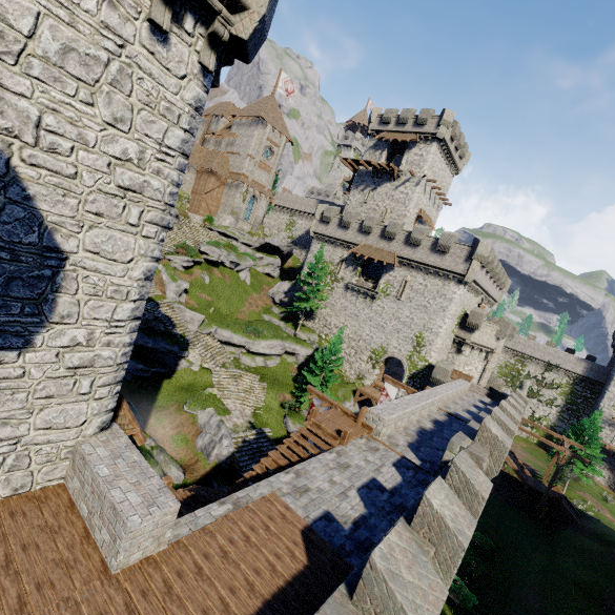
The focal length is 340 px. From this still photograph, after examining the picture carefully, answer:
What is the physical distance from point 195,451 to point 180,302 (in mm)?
15212

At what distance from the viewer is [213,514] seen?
794 centimetres

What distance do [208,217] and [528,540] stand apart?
50292 millimetres

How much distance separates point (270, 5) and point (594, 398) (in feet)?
222

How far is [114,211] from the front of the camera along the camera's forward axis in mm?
6344

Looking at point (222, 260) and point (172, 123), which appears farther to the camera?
point (222, 260)

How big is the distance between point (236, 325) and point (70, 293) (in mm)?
29511

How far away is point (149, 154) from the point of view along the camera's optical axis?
6.45 meters

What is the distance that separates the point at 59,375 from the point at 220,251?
34.6 metres

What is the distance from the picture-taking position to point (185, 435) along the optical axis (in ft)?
80.0

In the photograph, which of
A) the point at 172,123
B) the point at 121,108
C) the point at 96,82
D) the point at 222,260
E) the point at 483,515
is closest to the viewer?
the point at 96,82

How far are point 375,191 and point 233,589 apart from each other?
4530cm

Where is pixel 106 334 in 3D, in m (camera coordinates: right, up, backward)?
(-4.10, -0.56, -7.02)

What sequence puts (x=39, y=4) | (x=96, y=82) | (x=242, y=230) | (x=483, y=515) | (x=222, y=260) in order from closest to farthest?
(x=39, y=4), (x=96, y=82), (x=483, y=515), (x=222, y=260), (x=242, y=230)

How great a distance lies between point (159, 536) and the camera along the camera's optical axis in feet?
21.3

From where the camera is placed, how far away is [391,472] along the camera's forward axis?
1247 cm

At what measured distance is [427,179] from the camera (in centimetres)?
4202

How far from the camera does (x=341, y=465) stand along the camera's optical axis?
465 inches

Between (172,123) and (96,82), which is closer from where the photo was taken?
(96,82)

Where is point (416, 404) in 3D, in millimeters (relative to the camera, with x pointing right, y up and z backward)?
(6068, -5339, -18354)

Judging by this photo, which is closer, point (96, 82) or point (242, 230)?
point (96, 82)

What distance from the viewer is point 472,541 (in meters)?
26.3

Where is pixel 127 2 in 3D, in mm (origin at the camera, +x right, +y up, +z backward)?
(-2845, 4845, -5464)
